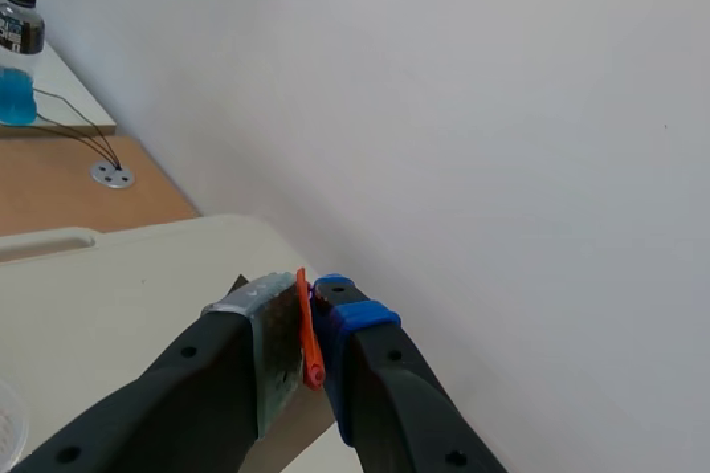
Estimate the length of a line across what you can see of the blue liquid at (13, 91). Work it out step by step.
True size: about 9.0 cm
Edge pixels: (13, 69), (13, 123)
Apparent size = 123 - 69 = 54 px
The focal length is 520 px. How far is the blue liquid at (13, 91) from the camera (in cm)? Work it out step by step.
Depth = focal length * true size / apparent size = 520 * 9.0 / 54 = 86.7 cm
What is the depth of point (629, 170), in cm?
52.7
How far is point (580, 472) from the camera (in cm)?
63.7
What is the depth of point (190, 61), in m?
0.89
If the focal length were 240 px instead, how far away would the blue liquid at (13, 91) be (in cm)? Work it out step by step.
Depth = focal length * true size / apparent size = 240 * 9.0 / 54 = 40.0 cm
